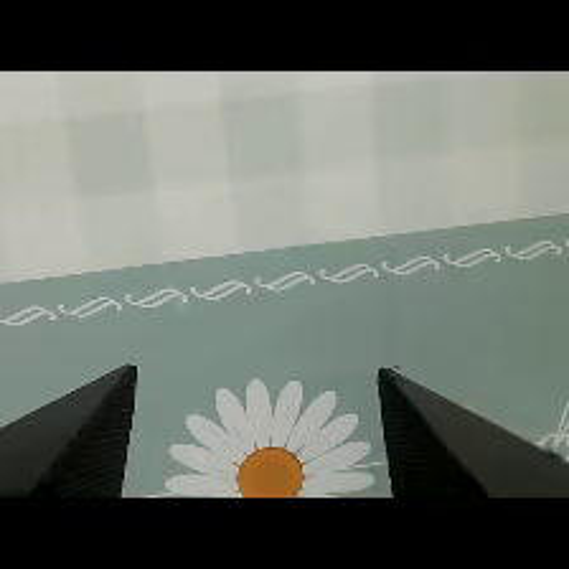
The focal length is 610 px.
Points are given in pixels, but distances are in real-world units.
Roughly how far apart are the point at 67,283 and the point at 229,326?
0.09 meters

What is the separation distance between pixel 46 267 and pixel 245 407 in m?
0.13

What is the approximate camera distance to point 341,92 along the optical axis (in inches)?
12.49

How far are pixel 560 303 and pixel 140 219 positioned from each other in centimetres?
24.3

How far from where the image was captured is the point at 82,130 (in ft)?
1.02

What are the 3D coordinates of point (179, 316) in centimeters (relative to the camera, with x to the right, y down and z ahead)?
(-4.7, 1.2, 33.4)

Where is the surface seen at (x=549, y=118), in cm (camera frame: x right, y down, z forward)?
(15.5, -9.6, 33.1)

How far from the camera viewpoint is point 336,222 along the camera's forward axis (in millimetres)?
332

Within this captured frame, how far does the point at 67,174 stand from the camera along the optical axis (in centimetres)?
31.3

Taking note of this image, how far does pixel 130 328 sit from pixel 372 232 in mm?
142

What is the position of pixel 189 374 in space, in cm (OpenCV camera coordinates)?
(-4.2, 4.5, 34.1)

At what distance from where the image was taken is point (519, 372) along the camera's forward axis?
1.182 feet

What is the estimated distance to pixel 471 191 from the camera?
0.34 metres

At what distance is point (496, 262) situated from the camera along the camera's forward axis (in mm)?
346

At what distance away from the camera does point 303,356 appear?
346 millimetres

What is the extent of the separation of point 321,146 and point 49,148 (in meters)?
0.14

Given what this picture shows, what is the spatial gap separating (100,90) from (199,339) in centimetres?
13.9

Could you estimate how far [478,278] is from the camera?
34.7cm
